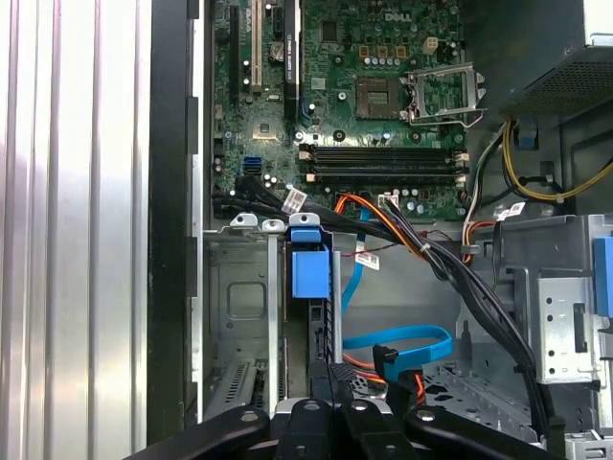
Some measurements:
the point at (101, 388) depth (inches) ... 13.9
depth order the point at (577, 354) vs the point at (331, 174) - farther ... point at (331, 174)
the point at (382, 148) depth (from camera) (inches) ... 14.2
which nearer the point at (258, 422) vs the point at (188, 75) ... point at (258, 422)
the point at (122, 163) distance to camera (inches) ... 14.5
